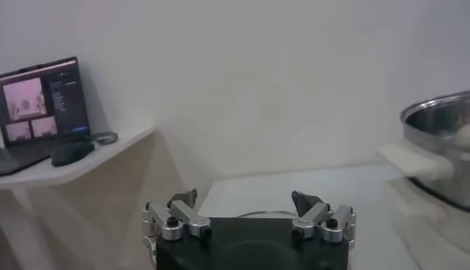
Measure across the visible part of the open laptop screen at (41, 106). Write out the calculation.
Actual span ≈ 23.1 cm
Endpoints: (34, 66), (47, 138)
Span in the image = √((47 - 34)² + (138 - 66)²) = 73 px
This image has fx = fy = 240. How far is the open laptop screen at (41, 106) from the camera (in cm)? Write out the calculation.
Depth = focal length · actual span / span in the image = 240 · 23.1 / 73 = 75.9 cm
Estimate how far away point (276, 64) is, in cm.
65.5
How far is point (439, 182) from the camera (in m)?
0.27
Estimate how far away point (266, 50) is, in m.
0.65
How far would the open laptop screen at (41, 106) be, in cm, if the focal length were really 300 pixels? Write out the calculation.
Depth = focal length · actual span / span in the image = 300 · 23.1 / 73 = 94.9 cm
